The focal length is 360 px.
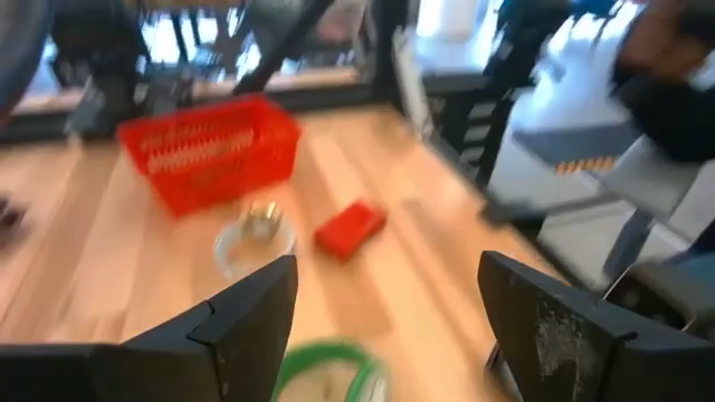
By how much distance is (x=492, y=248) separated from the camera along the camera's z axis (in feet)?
1.033

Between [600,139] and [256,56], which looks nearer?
[256,56]

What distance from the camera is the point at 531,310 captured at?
0.081 meters

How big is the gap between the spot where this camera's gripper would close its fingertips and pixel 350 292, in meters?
0.171

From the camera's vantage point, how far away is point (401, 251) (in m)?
0.308

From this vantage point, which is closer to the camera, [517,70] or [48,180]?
[48,180]

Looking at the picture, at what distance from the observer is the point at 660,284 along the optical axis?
8.49 inches

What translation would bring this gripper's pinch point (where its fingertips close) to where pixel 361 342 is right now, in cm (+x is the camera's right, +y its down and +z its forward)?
(-0.9, 7.2, 13.0)

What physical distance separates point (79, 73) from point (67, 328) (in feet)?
1.054

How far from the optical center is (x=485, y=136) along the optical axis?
64.2 centimetres

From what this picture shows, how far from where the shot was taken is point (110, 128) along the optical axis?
443 millimetres

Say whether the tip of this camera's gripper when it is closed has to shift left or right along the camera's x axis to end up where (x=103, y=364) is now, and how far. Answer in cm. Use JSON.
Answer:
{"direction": "left", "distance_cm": 3.6}

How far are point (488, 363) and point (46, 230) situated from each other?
14.83 inches

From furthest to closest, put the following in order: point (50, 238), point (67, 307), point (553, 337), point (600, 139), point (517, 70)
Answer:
point (600, 139)
point (517, 70)
point (50, 238)
point (67, 307)
point (553, 337)

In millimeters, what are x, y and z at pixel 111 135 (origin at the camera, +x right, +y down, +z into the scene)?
(-311, -86, 448)

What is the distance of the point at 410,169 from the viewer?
0.417m

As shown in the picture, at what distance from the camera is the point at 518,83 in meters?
0.610

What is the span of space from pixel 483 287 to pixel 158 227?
31.0 cm

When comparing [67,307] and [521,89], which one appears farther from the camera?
[521,89]

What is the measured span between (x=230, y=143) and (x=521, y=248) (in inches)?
13.19

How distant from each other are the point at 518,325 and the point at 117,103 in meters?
0.512

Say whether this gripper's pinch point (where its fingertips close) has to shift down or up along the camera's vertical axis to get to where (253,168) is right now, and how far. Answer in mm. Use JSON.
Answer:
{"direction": "up", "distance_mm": 55}

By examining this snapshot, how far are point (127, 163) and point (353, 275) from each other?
0.304 metres

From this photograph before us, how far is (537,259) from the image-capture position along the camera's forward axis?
0.999ft

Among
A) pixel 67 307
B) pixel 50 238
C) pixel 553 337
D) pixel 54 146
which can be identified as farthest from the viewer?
pixel 54 146

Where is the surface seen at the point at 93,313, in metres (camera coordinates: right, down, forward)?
(-0.187, 0.076, 0.251)

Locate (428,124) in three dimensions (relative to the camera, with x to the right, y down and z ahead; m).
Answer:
(0.093, -0.108, 0.490)
